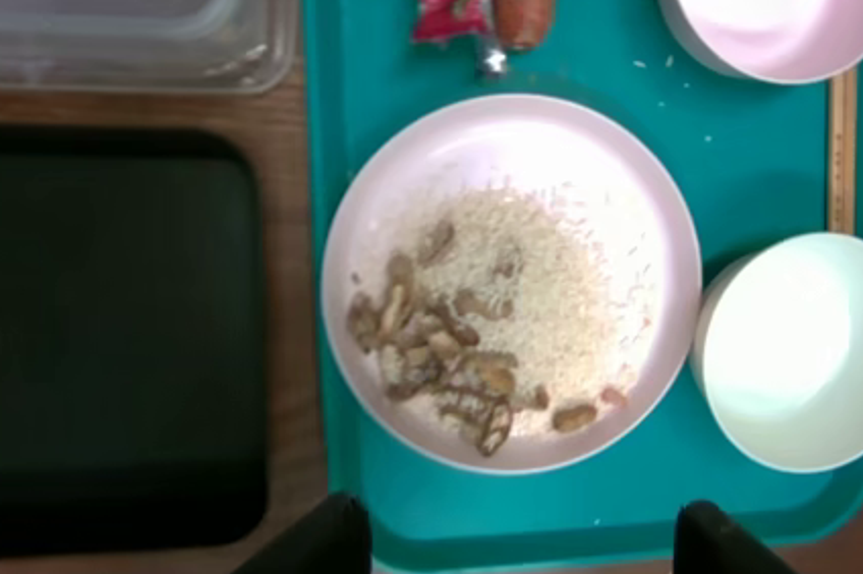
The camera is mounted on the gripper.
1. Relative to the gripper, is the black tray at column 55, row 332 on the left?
yes
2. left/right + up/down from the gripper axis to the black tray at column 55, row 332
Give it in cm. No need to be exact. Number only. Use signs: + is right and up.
[-23, -8]
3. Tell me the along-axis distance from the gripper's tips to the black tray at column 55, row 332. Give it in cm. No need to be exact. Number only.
20
